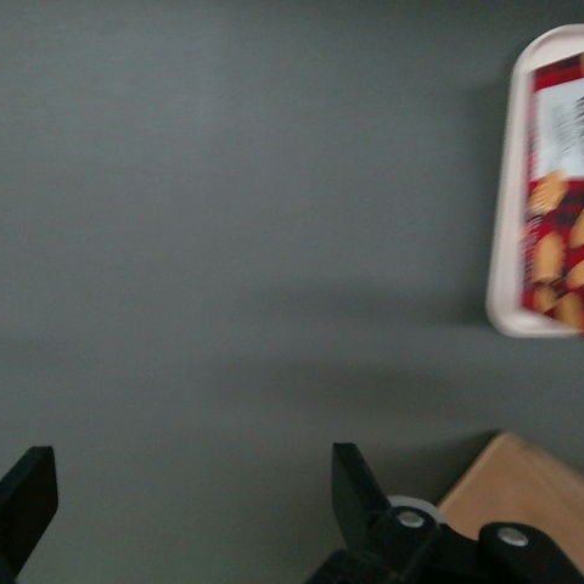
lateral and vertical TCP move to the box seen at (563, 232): 12 inches right, 3 inches up
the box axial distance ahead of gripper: 10 inches
